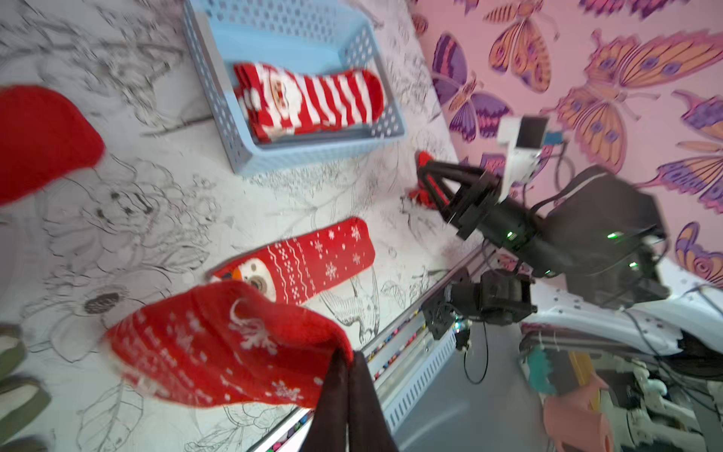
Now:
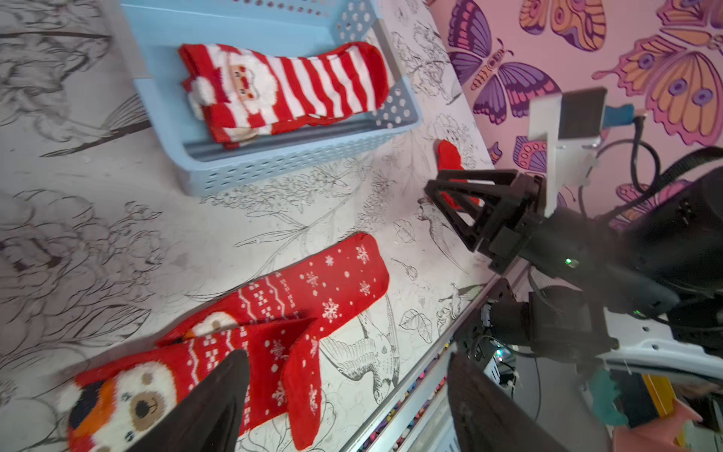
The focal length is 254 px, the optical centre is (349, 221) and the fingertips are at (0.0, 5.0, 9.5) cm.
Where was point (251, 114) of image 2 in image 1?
[283, 118]
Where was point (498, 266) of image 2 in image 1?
[462, 234]
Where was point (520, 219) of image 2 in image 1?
[482, 200]
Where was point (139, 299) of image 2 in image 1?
[202, 244]
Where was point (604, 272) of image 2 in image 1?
[531, 243]
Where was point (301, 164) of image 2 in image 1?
[316, 158]
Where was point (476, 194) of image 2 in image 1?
[455, 180]
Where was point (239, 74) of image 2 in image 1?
[276, 87]
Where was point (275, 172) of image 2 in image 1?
[297, 163]
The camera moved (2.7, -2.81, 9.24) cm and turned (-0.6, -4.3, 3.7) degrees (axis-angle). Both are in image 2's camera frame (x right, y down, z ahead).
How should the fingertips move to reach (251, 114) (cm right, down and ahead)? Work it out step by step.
In image 1: (283, 118)
Lens distortion: small
Without the rotation = (283, 118) rotated by (0.6, 4.3, -3.7) degrees = (296, 121)
Shift in x = 296 - 251 = 45 px
Pixels from centre = 296 - 349 = -53 px
Depth = (focal length · move right - pixels from centre · move ahead) / shift = (254 · 2.7 - (-53) · 9.24) / 45 = (685.8 - (-489.72)) / 45 = 1175.52 / 45 = 26.1 cm
Right of the camera ≈ -10.1 cm
Down from the camera ≈ -10.4 cm
From the fingertips = (right, down, depth) - fingertips = (-10.1, -10.4, 26.1) - (0.0, 5.0, 9.5) = (-10.1, -15.4, 16.6) cm
Between the fingers? no
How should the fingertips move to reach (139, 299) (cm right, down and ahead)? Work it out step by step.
In image 1: (202, 244)
Lens distortion: small
Without the rotation = (202, 244) rotated by (0.6, 4.3, -3.7) degrees = (228, 249)
Shift in x = 228 - 139 = 89 px
Pixels from centre = 228 - 349 = -121 px
Depth = (focal length · move right - pixels from centre · move ahead) / shift = (254 · 2.7 - (-121) · 9.24) / 89 = (685.8 - (-1118.04)) / 89 = 1803.84 / 89 = 20.3 cm
Right of the camera ≈ -16.7 cm
Down from the camera ≈ 5.9 cm
From the fingertips = (right, down, depth) - fingertips = (-16.7, 5.9, 20.3) - (0.0, 5.0, 9.5) = (-16.7, 0.9, 10.8) cm
Between the fingers? no
